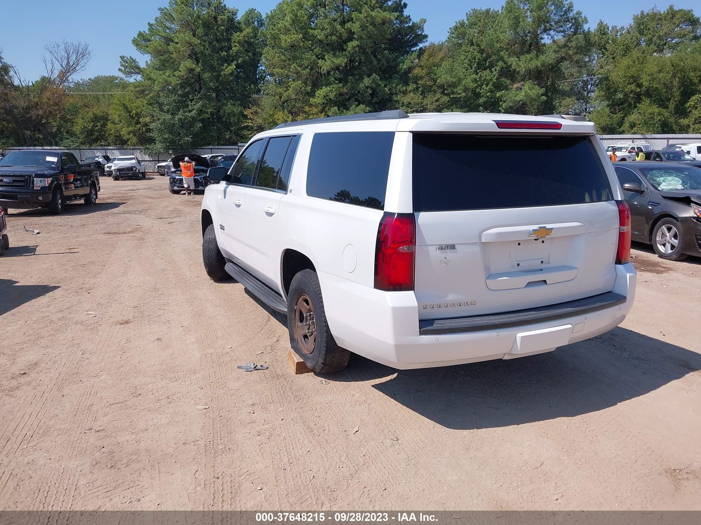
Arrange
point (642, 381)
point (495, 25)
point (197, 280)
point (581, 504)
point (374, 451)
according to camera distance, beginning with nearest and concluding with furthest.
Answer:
point (581, 504)
point (374, 451)
point (642, 381)
point (197, 280)
point (495, 25)

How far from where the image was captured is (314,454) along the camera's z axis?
3.55 meters

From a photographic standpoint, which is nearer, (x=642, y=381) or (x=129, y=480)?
(x=129, y=480)

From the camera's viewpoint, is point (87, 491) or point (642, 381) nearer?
point (87, 491)

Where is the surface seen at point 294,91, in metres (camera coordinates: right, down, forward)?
(-4.31, -13.15, 42.75)

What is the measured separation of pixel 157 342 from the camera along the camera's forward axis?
551 centimetres

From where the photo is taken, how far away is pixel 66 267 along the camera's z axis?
9.07m

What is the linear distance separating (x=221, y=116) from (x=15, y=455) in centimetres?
5157

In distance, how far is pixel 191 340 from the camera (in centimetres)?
557

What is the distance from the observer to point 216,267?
7727 millimetres

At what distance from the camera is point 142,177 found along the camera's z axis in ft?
127

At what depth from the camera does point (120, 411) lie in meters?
4.07

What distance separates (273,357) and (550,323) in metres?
2.52

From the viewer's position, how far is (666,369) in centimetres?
483

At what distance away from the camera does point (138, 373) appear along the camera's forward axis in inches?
187

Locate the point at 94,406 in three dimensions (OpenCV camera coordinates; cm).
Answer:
(-192, 108, 416)

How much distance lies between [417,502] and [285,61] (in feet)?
146

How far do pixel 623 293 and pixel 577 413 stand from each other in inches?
38.5

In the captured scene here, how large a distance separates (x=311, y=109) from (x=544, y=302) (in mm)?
41173

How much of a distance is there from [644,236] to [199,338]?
8276 mm

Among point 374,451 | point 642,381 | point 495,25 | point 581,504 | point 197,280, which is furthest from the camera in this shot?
point 495,25

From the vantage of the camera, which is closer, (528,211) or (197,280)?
(528,211)

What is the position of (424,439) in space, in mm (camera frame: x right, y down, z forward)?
(499, 1189, 3723)
